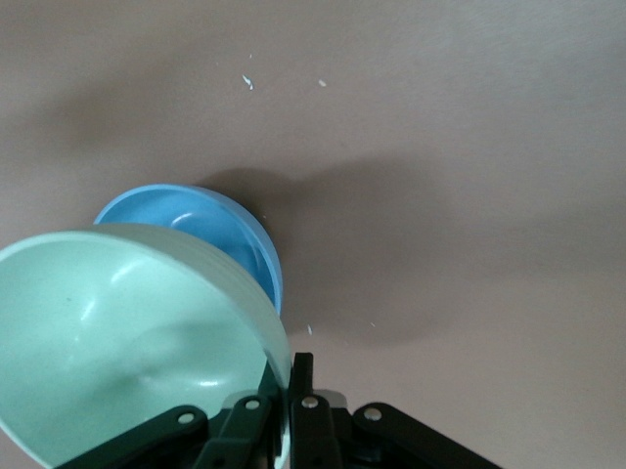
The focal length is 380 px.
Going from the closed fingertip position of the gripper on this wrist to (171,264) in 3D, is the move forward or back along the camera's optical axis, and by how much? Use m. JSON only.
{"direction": "back", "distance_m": 0.040}

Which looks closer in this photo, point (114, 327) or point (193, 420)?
point (193, 420)

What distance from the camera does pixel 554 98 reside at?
21.4cm

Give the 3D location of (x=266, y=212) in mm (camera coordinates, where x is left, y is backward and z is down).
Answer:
(35, -271, -17)

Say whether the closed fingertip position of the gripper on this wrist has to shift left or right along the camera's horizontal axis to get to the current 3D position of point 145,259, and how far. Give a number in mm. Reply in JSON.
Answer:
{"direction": "left", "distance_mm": 70}

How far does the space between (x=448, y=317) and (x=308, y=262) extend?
0.11m

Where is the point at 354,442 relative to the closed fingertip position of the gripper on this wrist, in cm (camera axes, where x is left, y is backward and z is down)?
(-2.2, 5.7, -0.1)

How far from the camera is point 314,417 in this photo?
0.359ft

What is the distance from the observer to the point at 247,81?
0.803 ft

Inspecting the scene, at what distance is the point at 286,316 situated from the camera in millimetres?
296

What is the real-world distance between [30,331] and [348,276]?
0.19 metres

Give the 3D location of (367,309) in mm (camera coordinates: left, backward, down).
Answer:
(-38, -281, 54)

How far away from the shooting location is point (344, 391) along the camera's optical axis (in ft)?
1.01

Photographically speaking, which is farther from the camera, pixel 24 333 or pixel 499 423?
pixel 499 423

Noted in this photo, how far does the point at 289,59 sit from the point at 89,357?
20.0 cm

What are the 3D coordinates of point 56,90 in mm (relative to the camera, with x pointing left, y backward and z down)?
(188, -272, -106)

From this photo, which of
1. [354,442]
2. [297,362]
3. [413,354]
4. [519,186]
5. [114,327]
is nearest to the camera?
[354,442]

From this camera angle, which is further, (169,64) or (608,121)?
(169,64)

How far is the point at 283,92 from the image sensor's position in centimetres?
24.3

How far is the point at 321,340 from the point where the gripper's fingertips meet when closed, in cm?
13.6

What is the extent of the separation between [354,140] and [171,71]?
132mm

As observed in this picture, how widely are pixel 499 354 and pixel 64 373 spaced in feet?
0.88

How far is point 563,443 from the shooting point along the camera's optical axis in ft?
0.93

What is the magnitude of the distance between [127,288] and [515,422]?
290 millimetres

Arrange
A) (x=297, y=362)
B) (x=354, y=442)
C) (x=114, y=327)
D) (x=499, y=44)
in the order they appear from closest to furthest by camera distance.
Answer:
(x=354, y=442), (x=297, y=362), (x=114, y=327), (x=499, y=44)

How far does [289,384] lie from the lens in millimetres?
136

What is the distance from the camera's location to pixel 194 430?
10.5 centimetres
